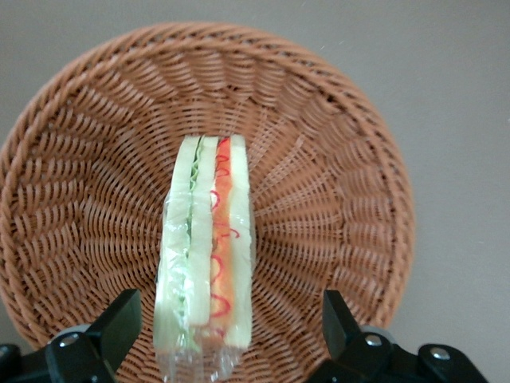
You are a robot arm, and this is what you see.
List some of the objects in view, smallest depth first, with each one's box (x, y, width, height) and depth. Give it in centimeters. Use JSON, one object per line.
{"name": "wrapped sandwich", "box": [154, 135, 101, 246], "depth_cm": 14.7}
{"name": "brown wicker basket", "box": [0, 23, 414, 359], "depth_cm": 24.2}

